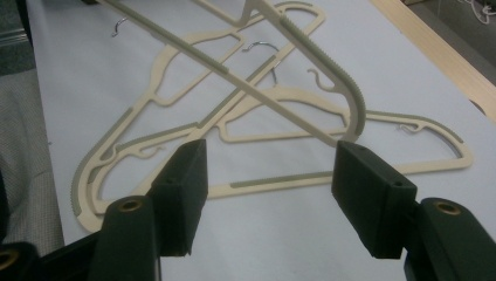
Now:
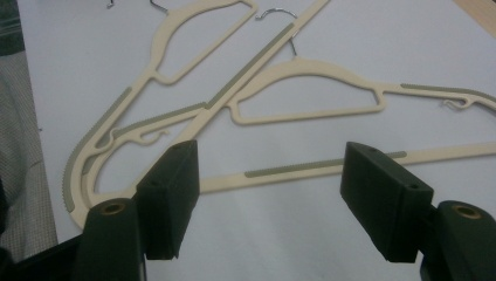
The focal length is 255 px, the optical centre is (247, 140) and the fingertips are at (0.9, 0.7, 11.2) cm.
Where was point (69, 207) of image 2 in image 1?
[76, 211]
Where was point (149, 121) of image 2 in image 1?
[147, 137]
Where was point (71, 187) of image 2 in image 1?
[79, 194]
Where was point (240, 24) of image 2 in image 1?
[229, 54]
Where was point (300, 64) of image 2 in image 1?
[280, 91]
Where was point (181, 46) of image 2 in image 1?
[177, 72]
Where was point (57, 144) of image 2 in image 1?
[64, 156]
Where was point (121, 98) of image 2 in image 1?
[124, 117]
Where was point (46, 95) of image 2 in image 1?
[55, 112]
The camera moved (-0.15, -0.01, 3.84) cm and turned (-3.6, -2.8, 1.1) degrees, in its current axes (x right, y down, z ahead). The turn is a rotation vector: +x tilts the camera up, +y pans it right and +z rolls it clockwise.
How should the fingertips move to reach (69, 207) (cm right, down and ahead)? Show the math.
In image 1: (76, 211)
Lens distortion: small
With the camera's turn undone = (76, 211) rotated by (3.6, 2.8, -1.1) degrees = (97, 195)
Parallax in x = 97 − 69 = 28 px
Pixels from centre = 97 − 247 = -150 px
Depth = (focal length × move right − pixels from centre × move ahead) / parallax = (255 × (-0.15) − (-150) × 3.84) / 28 = (-38.25 − (-576)) / 28 = 537.75 / 28 = 19.2 cm
Right of the camera = (x − centre x) × depth / focal length = (69 − 247) × 19.2 / 255 = -13.4 cm
Down from the camera = (y − centre y) × depth / focal length = (207 − 140) × 19.2 / 255 = 5.0 cm
From the fingertips = (right, down, depth) − fingertips = (-13.4, 5.0, 19.2) − (0.9, 0.7, 11.2) = (-14.3, 4.3, 8.0) cm
Would closing now pinch that exact spot? no
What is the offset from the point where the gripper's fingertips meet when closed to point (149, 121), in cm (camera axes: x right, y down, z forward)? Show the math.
In image 1: (147, 137)
Lens distortion: small
With the camera's turn undone = (147, 137) rotated by (3.6, 2.8, -1.1) degrees = (161, 123)
Parallax in x = 161 − 149 = 12 px
Pixels from centre = 161 − 247 = -86 px
Depth = (focal length × move right − pixels from centre × move ahead) / parallax = (255 × (-0.15) − (-86) × 3.84) / 12 = (-38.25 − (-330.24)) / 12 = 291.99 / 12 = 24.3 cm
Right of the camera = (x − centre x) × depth / focal length = (149 − 247) × 24.3 / 255 = -9.3 cm
Down from the camera = (y − centre y) × depth / focal length = (121 − 140) × 24.3 / 255 = -1.8 cm
From the fingertips = (right, down, depth) − fingertips = (-9.3, -1.8, 24.3) − (0.9, 0.7, 11.2) = (-10.2, -2.5, 13.1) cm
Would closing now pinch that exact spot? no
